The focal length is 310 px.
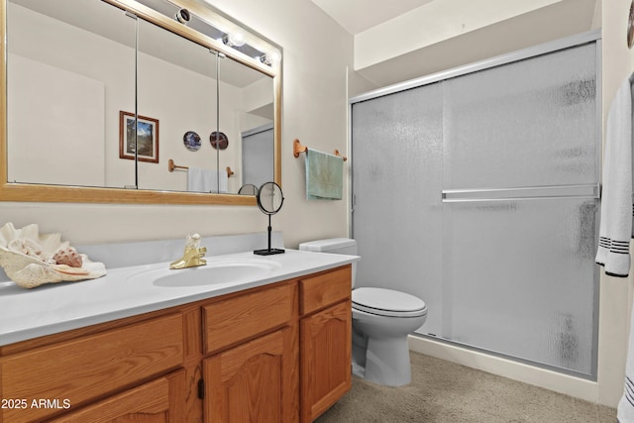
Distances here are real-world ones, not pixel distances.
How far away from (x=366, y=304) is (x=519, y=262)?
3.19ft

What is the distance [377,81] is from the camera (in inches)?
115

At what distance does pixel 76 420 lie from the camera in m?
0.67

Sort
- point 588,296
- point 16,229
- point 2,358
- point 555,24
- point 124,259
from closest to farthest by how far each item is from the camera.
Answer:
point 2,358 < point 16,229 < point 124,259 < point 588,296 < point 555,24

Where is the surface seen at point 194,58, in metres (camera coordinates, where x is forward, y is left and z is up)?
(1.51, 0.61, 0.76)

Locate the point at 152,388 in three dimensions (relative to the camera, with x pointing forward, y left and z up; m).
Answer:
(0.79, 0.43, -0.46)

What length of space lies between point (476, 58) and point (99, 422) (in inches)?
120

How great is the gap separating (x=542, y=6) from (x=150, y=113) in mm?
2328

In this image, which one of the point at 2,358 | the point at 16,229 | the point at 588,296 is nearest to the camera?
the point at 2,358

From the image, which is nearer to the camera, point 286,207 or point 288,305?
point 288,305

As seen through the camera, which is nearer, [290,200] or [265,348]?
[265,348]

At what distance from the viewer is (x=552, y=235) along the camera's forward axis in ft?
5.78

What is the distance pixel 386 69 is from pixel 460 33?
0.65 meters

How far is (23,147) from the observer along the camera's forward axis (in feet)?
3.41

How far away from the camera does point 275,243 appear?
183cm

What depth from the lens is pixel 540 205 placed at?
5.88ft

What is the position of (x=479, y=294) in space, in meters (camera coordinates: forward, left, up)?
(2.00, -1.06, -0.54)

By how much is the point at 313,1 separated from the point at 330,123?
862 millimetres

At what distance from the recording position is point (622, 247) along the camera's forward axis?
3.91 feet

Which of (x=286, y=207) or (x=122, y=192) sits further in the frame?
(x=286, y=207)

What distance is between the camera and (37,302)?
0.77 meters

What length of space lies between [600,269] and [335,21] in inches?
95.2

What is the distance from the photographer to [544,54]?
5.82 ft
